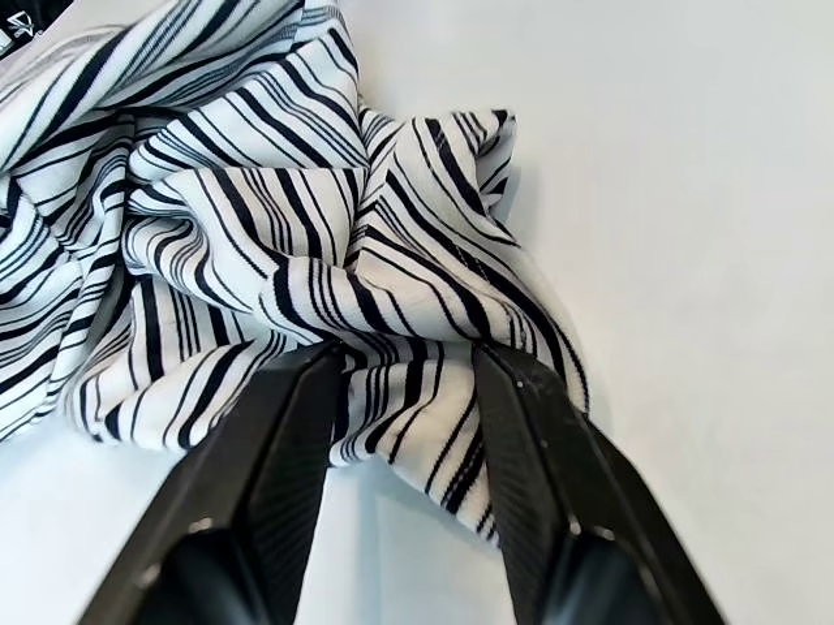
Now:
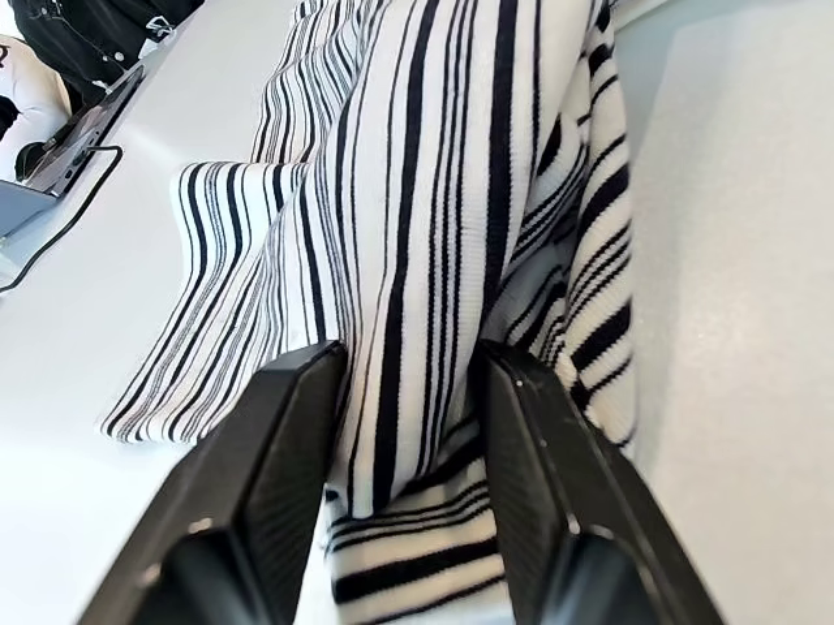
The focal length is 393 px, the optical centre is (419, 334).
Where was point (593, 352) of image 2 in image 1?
moved
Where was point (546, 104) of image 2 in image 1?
moved
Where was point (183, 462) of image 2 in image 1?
on the gripper
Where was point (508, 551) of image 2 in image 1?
on the gripper
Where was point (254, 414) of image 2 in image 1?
on the gripper
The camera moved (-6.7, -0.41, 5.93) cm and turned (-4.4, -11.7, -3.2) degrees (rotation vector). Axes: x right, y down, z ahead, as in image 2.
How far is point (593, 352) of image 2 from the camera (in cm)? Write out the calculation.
Match in image 1: it moved, so can't triangulate
Estimated depth ≈ 9.2 cm
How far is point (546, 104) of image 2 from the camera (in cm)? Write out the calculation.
Match in image 1: it moved, so can't triangulate
Estimated depth ≈ 8.5 cm
